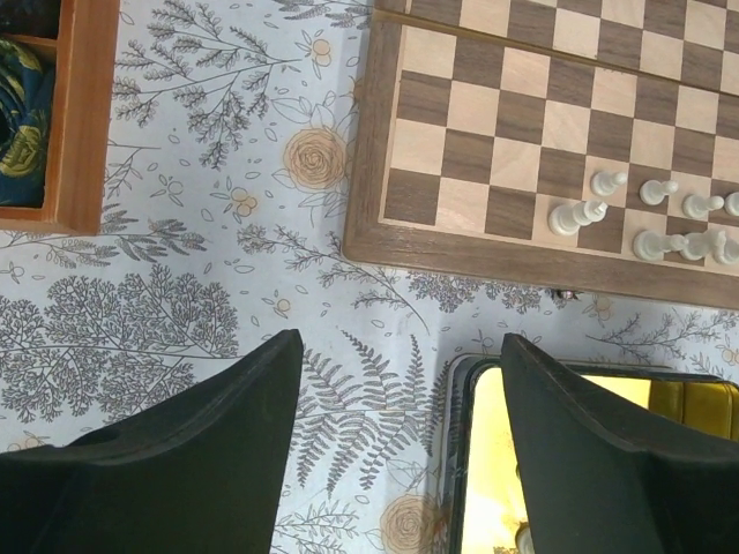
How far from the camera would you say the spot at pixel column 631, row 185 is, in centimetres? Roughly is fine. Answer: Maybe 31 cm.
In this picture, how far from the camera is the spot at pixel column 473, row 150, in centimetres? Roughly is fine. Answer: Close to 30 cm.
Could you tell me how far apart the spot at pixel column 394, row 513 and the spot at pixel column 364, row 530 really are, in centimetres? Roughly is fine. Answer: 2 cm
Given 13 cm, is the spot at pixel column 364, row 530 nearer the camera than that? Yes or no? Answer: no
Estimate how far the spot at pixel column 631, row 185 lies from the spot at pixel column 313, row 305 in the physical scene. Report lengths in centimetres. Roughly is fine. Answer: ~22 cm
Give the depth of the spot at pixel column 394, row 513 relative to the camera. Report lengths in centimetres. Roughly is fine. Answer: Around 31 cm.
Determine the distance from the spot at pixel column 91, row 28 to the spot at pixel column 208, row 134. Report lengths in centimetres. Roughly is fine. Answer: Approximately 8 cm.
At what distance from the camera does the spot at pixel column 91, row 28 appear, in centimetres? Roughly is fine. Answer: 27 cm or so.
